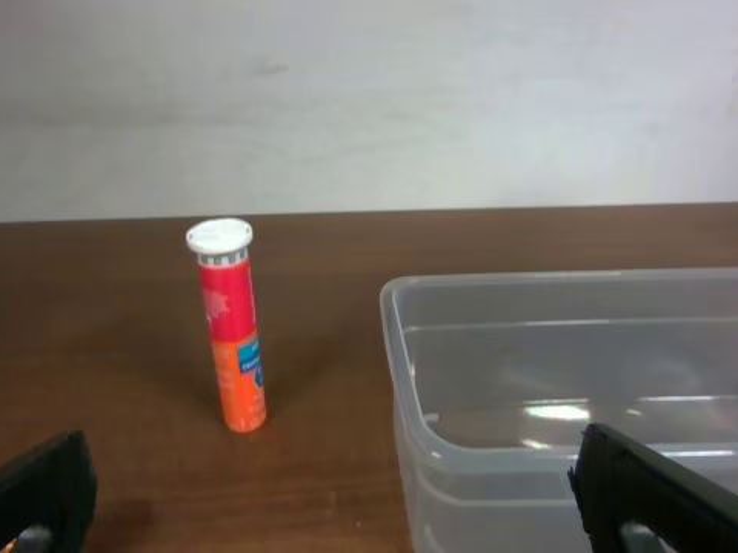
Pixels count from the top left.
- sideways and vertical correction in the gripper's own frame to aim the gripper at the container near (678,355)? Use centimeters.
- right 23 centimeters, down 12 centimeters
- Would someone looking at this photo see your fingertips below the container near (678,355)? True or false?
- true
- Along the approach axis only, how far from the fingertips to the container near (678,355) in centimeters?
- around 20 centimeters
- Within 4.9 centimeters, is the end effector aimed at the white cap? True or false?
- false
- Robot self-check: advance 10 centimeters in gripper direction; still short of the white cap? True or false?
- true
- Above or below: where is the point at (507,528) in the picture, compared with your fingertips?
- below
